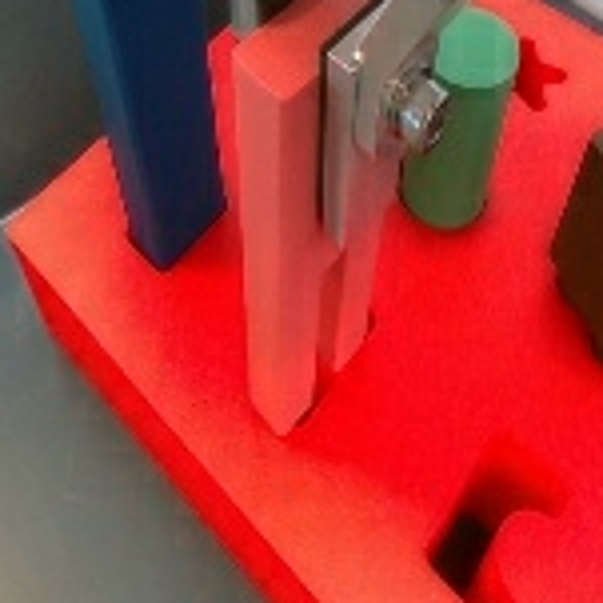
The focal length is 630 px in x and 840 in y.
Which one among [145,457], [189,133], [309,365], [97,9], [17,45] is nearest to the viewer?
[97,9]

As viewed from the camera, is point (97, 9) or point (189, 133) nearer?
point (97, 9)

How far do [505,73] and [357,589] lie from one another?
12.5 centimetres

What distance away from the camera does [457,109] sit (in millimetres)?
198

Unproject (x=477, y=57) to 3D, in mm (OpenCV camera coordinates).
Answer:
(56, -58, 198)

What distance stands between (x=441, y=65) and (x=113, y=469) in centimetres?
16.4

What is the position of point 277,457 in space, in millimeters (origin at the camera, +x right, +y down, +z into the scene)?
(-7, 36, 190)

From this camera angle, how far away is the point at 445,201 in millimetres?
222

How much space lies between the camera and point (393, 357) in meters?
0.206

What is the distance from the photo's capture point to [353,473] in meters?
0.188

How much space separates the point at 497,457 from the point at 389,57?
124 mm

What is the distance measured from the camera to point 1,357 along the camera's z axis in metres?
0.265

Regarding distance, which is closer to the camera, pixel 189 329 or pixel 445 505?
pixel 445 505

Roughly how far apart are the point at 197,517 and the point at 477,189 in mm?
136

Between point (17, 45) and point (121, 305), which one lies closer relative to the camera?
point (121, 305)

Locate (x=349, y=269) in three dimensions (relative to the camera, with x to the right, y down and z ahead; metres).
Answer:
(0.013, -0.007, 0.172)

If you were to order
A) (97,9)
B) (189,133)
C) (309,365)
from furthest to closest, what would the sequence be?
(189,133)
(309,365)
(97,9)

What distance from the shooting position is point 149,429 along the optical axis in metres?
0.220

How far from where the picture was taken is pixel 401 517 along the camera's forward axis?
7.15 inches

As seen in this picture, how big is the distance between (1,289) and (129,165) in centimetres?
12.1

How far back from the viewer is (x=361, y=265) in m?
0.176

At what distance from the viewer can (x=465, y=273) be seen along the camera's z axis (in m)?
0.222

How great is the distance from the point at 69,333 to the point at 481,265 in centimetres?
15.6
